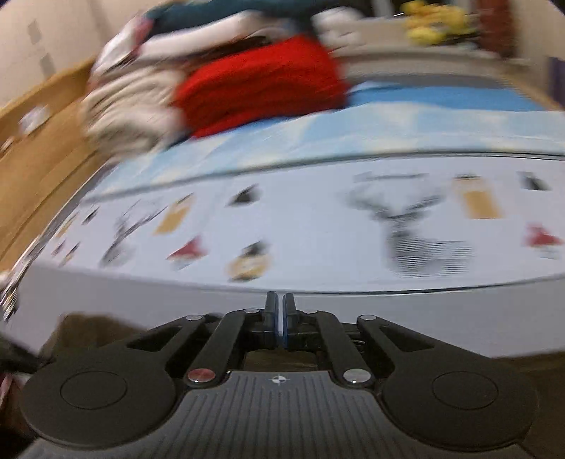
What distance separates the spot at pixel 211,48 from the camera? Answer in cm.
71.1 cm from the camera.
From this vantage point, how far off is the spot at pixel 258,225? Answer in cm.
Looks like 46.4 cm.
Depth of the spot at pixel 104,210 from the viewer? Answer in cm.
It's 71.7 cm away.
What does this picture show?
A black gripper in front of a bed with a white animal-print sheet, with folded fabrics, including a red one, piled at the far side.
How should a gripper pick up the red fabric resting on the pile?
Pinch a loose fold of it and lift slowly, so the rest of the pile stays in place.
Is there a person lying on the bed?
No, nobody is.
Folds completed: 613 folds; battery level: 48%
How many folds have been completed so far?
613 folds have been completed.
